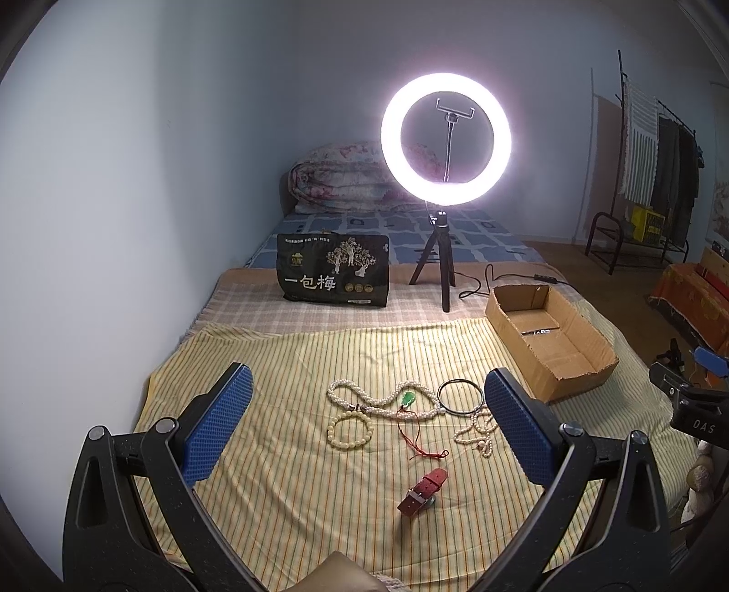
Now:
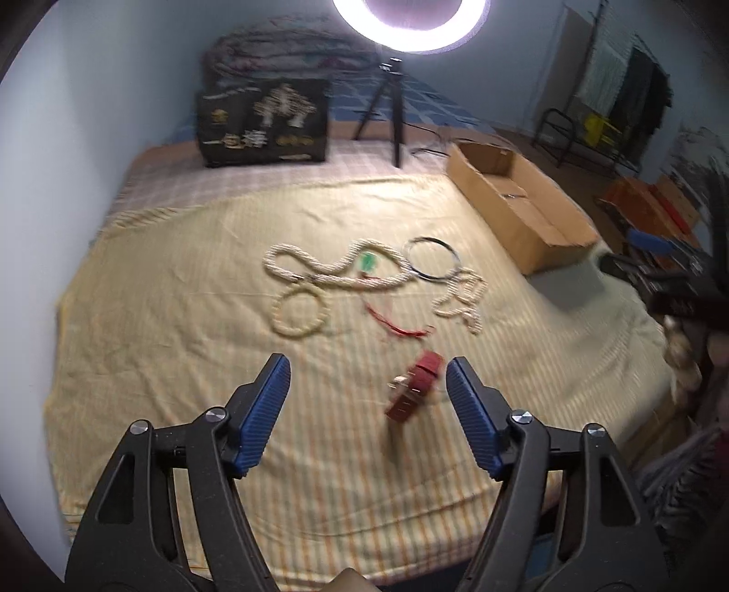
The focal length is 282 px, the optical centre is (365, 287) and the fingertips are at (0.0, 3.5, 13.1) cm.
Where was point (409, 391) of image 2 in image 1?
[416, 495]
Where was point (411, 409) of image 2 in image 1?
[421, 509]
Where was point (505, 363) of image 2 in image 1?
[508, 480]
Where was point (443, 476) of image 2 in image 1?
[436, 560]
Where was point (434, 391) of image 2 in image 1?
[443, 498]
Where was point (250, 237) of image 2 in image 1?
[317, 369]
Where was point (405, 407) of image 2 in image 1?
[412, 505]
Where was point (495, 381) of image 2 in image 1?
[497, 494]
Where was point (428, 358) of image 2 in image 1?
[435, 473]
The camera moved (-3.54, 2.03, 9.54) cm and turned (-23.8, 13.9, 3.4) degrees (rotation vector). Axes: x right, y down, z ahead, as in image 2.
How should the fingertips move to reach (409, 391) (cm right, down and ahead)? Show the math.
Match in image 1: (416, 495)
Lens distortion: too large to triangulate
Estimated depth ≈ 19.0 cm
Right of the camera ≈ 3.1 cm
Down from the camera ≈ 7.5 cm
Offset = (right, down, depth) - fingertips = (3.1, 7.5, 19.0) - (0.0, 3.5, 13.1) = (3.1, 4.0, 5.9) cm
Is that point where the fingertips would close? no
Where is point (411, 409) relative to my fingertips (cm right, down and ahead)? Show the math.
Match in image 1: (421, 509)
Lens distortion: too large to triangulate
Estimated depth ≈ 19.2 cm
Right of the camera ≈ 3.4 cm
Down from the camera ≈ 9.0 cm
Offset = (right, down, depth) - fingertips = (3.4, 9.0, 19.2) - (0.0, 3.5, 13.1) = (3.4, 5.5, 6.1) cm
Is that point where the fingertips would close? no
